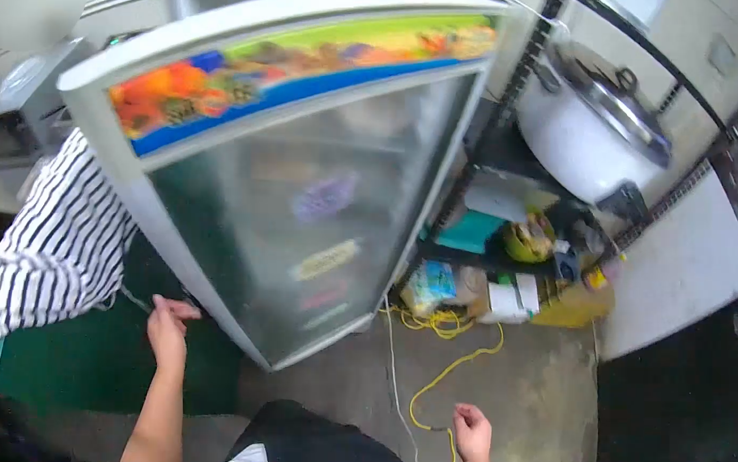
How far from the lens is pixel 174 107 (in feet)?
0.64

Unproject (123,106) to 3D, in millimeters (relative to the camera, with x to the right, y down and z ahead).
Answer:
(-165, -90, 166)

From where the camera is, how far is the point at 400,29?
260mm

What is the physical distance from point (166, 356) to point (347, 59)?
42.4 centimetres

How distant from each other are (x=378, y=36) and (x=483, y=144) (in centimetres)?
56.3

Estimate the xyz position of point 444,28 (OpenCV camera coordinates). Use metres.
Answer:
(0.081, -0.208, 0.286)

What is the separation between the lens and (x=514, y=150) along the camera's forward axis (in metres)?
0.78

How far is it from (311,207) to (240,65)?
0.24 metres

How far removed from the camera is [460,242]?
103.4 centimetres

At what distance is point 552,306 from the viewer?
1.44 meters

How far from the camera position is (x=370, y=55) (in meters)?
0.27

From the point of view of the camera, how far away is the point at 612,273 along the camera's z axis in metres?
1.27

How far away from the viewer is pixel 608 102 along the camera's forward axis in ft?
1.75

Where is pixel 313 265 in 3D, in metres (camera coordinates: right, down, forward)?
(-0.097, 0.061, 0.571)

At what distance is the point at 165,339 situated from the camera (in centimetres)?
37.4
